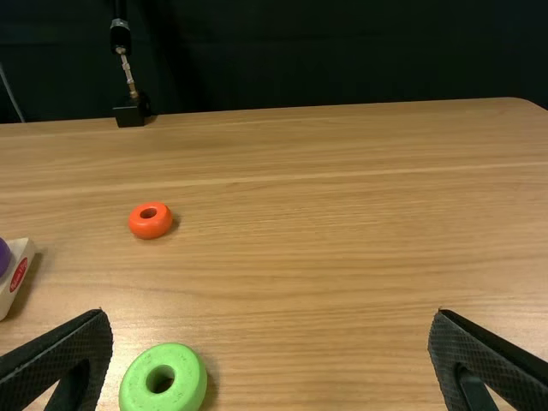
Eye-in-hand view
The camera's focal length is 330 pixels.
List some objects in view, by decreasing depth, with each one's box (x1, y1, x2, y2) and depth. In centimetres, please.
1. orange ring: [128, 201, 173, 239], 32.9 cm
2. white toy base: [0, 238, 35, 320], 30.4 cm
3. green ring: [119, 343, 207, 411], 21.2 cm

